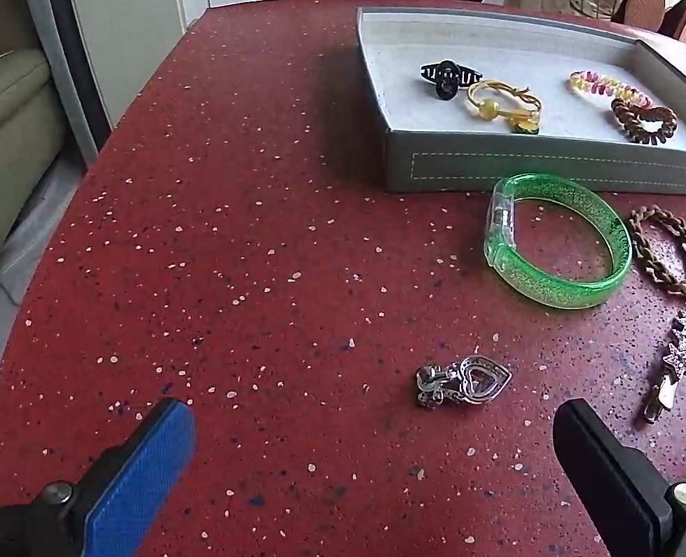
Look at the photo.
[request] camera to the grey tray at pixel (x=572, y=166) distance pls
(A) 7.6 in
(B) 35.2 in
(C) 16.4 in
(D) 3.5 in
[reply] A
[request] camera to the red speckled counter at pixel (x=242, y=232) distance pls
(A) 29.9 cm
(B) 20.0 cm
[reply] B
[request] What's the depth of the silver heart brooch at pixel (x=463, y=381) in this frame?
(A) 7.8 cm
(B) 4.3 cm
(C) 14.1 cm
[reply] C
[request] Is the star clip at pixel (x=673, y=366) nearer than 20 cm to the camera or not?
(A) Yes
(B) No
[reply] A
